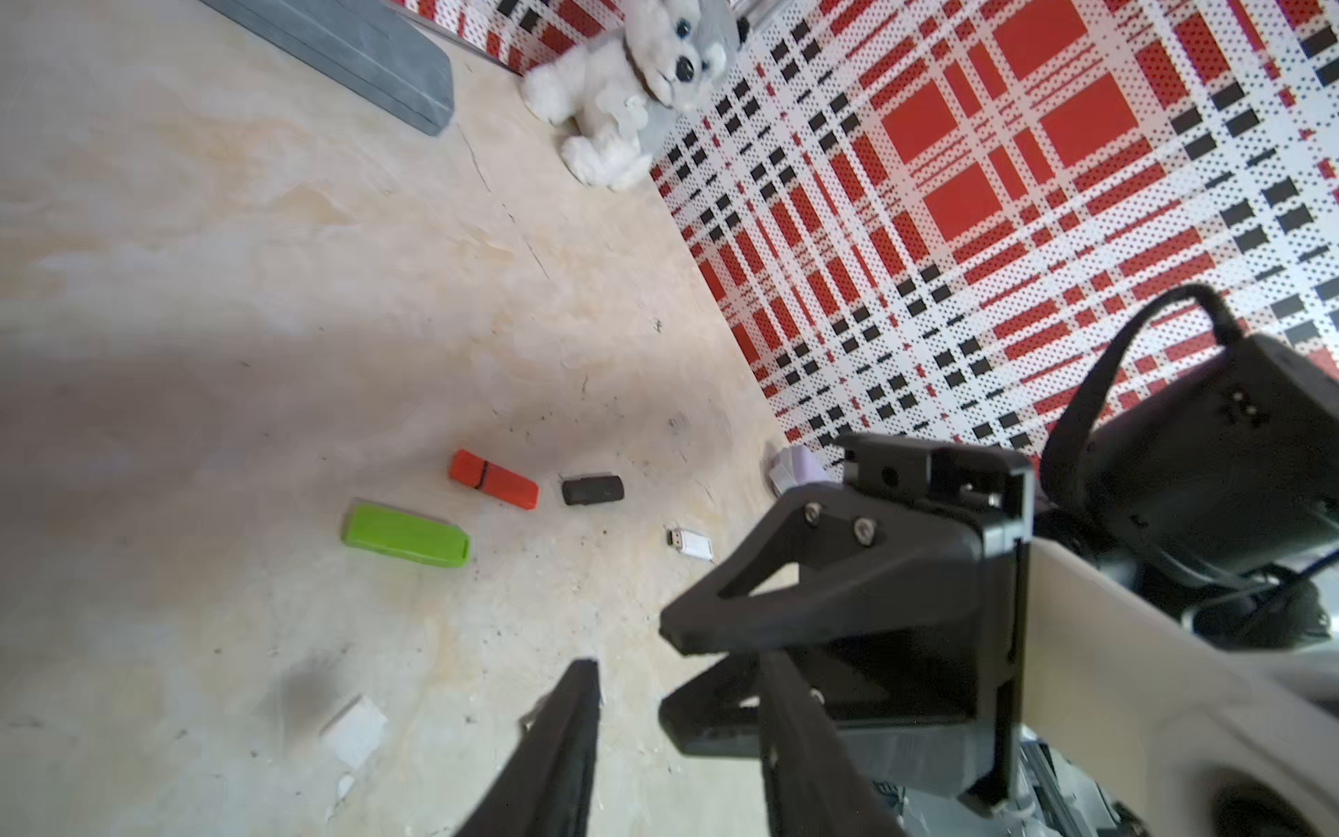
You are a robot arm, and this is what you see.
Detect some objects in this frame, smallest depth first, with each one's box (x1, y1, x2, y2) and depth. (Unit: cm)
- white square piece: [320, 695, 388, 771], 19.9 cm
- green usb stick: [343, 504, 469, 567], 23.2 cm
- red usb stick: [449, 449, 539, 511], 27.9 cm
- husky plush toy: [522, 0, 748, 190], 48.6 cm

